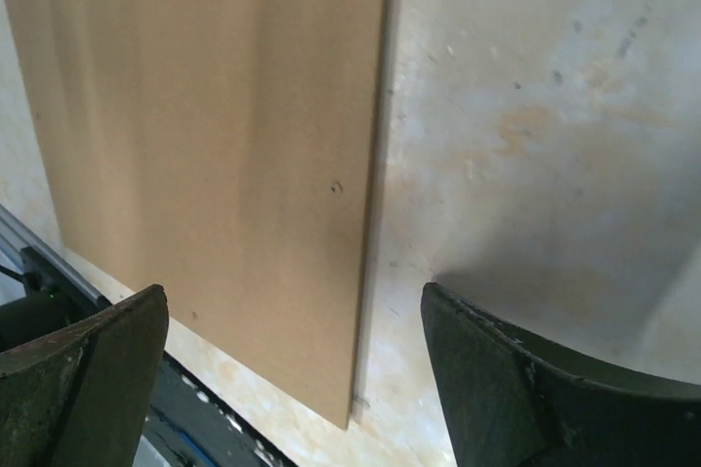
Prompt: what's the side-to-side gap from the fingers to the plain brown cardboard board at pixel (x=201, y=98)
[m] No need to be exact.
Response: 0.04 m to the left

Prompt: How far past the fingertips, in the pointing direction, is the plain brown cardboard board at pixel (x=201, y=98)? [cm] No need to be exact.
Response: 9 cm

